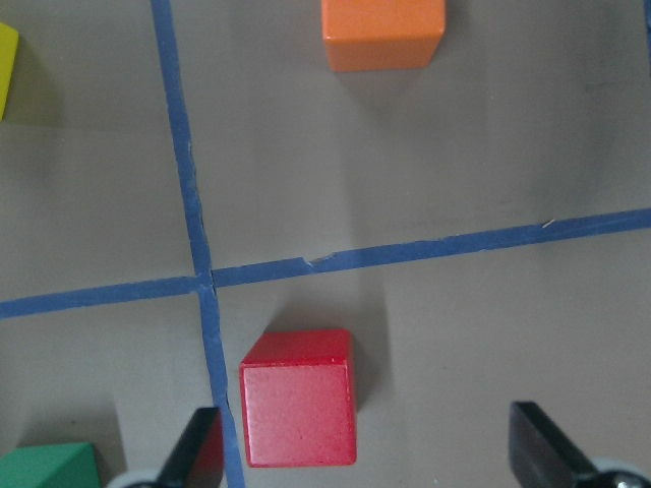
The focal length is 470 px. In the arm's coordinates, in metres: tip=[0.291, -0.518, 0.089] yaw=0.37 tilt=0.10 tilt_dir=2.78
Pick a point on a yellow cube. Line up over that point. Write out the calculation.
Yellow cube: at (7, 35)
Where the gripper would land: (363, 348)
Gap right in the picture ≈ -0.179 m
Gap up in the picture ≈ 0.165 m
Picture right, in the arm's axes = (cos(yaw), sin(yaw)) = (cos(0.37), sin(0.37)) = (0.932, 0.362)
Picture up, in the arm's axes = (-sin(yaw), cos(yaw)) = (-0.362, 0.932)
Move = gap right × picture right + gap up × picture up = -0.179 × (0.932, 0.362) + 0.165 × (-0.362, 0.932) = (-0.227, 0.089) m
Target = tip + move = (0.291, -0.518) + (-0.227, 0.089) = (0.064, -0.429) m
Distance to move = √((-0.227)² + 0.089²) = 0.244 m
Lined up to begin with (within 0.02 m)? 0.244 ≥ 0.02, so no
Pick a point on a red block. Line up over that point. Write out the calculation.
Red block: at (297, 381)
Where the gripper would land: (363, 348)
Gap right in the picture ≈ -0.029 m
Gap up in the picture ≈ -0.002 m
Picture right, in the arm's axes = (cos(yaw), sin(yaw)) = (cos(0.37), sin(0.37)) = (0.932, 0.362)
Picture up, in the arm's axes = (-sin(yaw), cos(yaw)) = (-0.362, 0.932)
Move = gap right × picture right + gap up × picture up = -0.029 × (0.932, 0.362) + (-0.002) × (-0.362, 0.932) = (-0.026, -0.012) m
Target = tip + move = (0.291, -0.518) + (-0.026, -0.012) = (0.265, -0.530) m
Distance to move = √((-0.026)² + (-0.012)²) = 0.029 m
Lined up to begin with (within 0.02 m)? 0.029 ≥ 0.02, so no
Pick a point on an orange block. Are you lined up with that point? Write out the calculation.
Orange block: at (369, 35)
Where the gripper would land: (363, 348)
Gap right in the picture ≈ 0.004 m
Gap up in the picture ≈ 0.143 m
Picture right, in the arm's axes = (cos(yaw), sin(yaw)) = (cos(0.37), sin(0.37)) = (0.932, 0.362)
Picture up, in the arm's axes = (-sin(yaw), cos(yaw)) = (-0.362, 0.932)
Move = gap right × picture right + gap up × picture up = 0.004 × (0.932, 0.362) + 0.143 × (-0.362, 0.932) = (-0.048, 0.135) m
Target = tip + move = (0.291, -0.518) + (-0.048, 0.135) = (0.243, -0.383) m
Distance to move = √((-0.048)² + 0.135²) = 0.143 m
Lined up (within 0.02 m)? 0.143 ≥ 0.02, so no
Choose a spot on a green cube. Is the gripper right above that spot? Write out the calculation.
Green cube: at (62, 465)
Where the gripper would land: (363, 348)
Gap right in the picture ≈ -0.156 m
Gap up in the picture ≈ -0.055 m
Picture right, in the arm's axes = (cos(yaw), sin(yaw)) = (cos(0.37), sin(0.37)) = (0.932, 0.362)
Picture up, in the arm's axes = (-sin(yaw), cos(yaw)) = (-0.362, 0.932)
Move = gap right × picture right + gap up × picture up = -0.156 × (0.932, 0.362) + (-0.055) × (-0.362, 0.932) = (-0.125, -0.108) m
Target = tip + move = (0.291, -0.518) + (-0.125, -0.108) = (0.166, -0.626) m
Distance to move = √((-0.125)² + (-0.108)²) = 0.165 m
Lined up (within 0.02 m)? 0.165 ≥ 0.02, so no
